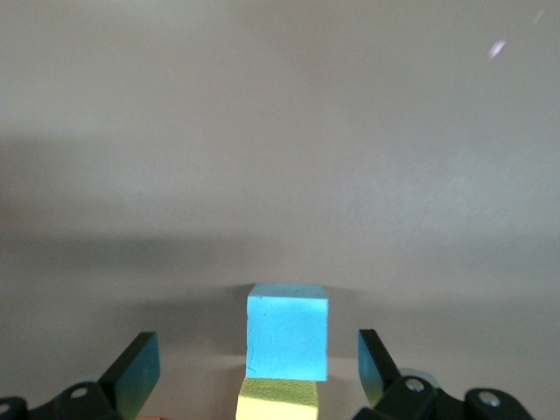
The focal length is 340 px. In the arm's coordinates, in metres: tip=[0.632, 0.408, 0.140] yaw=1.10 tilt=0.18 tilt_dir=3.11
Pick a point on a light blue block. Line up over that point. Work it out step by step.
Light blue block: at (286, 314)
Spot straight below the gripper: (274, 300)
Offset right in the image ≈ 0.008 m
Offset up in the image ≈ -0.009 m
Image right, in the arm's axes = (cos(yaw), sin(yaw)) = (cos(1.10), sin(1.10)) = (0.454, 0.891)
Image up, in the arm's axes = (-sin(yaw), cos(yaw)) = (-0.891, 0.454)
Move = offset right × image right + offset up × image up = 0.008 × (0.454, 0.891) + (-0.009) × (-0.891, 0.454) = (0.012, 0.003) m
Goal = tip + move = (0.632, 0.408) + (0.012, 0.003) = (0.644, 0.411) m
Length of the move = √(0.012² + 0.003²) = 0.012 m
Lined up already (within 0.02 m)? 0.012 < 0.02, so yes
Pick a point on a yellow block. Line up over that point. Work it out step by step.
Yellow block: at (265, 398)
Spot straight below the gripper: (274, 300)
Offset right in the image ≈ -0.008 m
Offset up in the image ≈ -0.076 m
Image right, in the arm's axes = (cos(yaw), sin(yaw)) = (cos(1.10), sin(1.10)) = (0.454, 0.891)
Image up, in the arm's axes = (-sin(yaw), cos(yaw)) = (-0.891, 0.454)
Move = offset right × image right + offset up × image up = -0.008 × (0.454, 0.891) + (-0.076) × (-0.891, 0.454) = (0.064, -0.042) m
Goal = tip + move = (0.632, 0.408) + (0.064, -0.042) = (0.696, 0.366) m
Length of the move = √(0.064² + (-0.042)²) = 0.077 m
Lined up already (within 0.02 m)? 0.077 ≥ 0.02, so no
